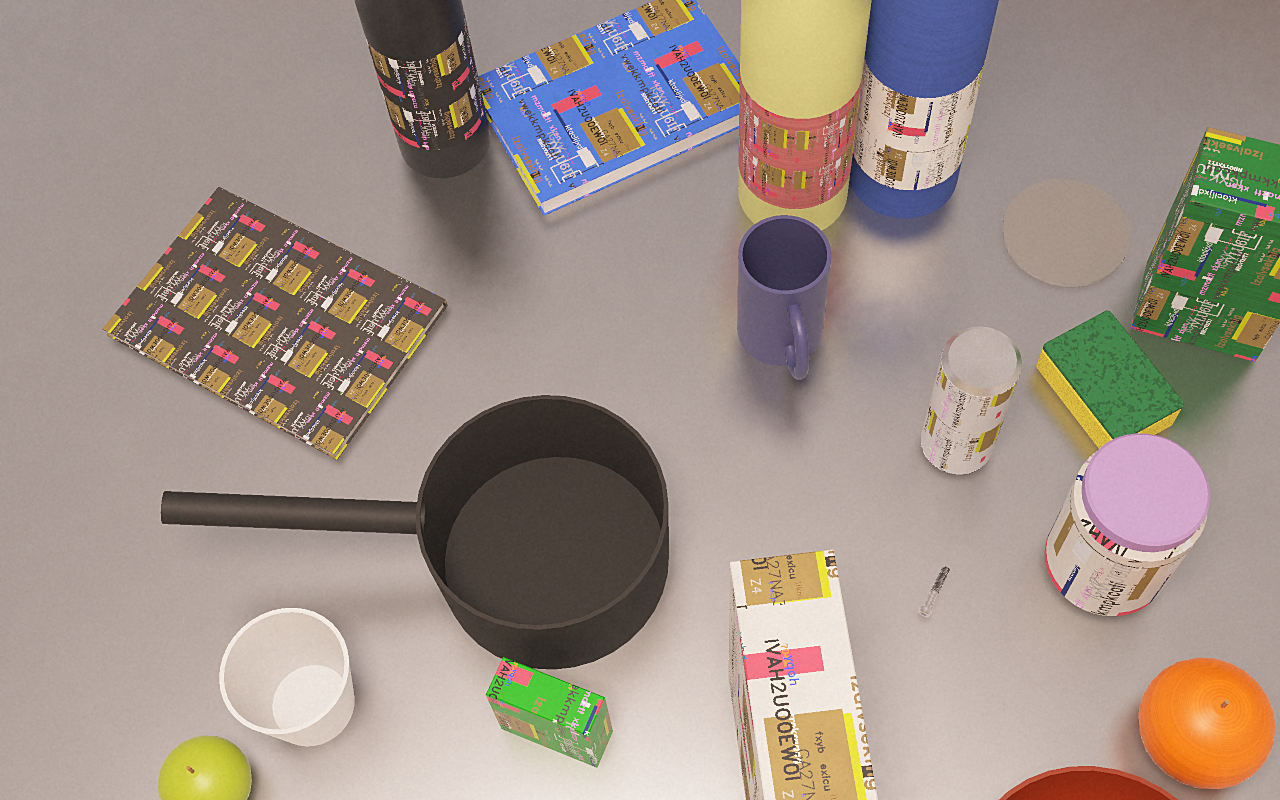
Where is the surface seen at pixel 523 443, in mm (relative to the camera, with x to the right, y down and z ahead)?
(-85, 32, 1162)

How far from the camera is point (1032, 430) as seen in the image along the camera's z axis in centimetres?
118.5

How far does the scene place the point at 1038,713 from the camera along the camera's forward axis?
1.090 m

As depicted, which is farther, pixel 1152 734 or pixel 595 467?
pixel 595 467

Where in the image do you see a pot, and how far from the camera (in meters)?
[512,528], 1.165 meters

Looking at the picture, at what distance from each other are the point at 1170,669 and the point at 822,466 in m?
0.282

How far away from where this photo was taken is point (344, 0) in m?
1.401

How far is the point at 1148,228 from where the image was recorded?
125.9 centimetres

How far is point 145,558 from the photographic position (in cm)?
117.2

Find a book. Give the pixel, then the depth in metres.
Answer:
[613,100], 1.315 metres

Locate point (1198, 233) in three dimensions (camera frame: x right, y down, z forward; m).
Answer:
(0.381, -0.114, 1.091)

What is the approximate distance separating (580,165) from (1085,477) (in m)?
0.486

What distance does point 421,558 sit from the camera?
116.2cm

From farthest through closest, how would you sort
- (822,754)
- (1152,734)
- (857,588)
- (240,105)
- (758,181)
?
(240,105), (758,181), (857,588), (1152,734), (822,754)

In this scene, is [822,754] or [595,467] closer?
[822,754]

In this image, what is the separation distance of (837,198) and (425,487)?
403 mm

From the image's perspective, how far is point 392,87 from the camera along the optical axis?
3.985ft

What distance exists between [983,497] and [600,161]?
1.328ft

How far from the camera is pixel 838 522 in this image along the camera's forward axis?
1.159 meters
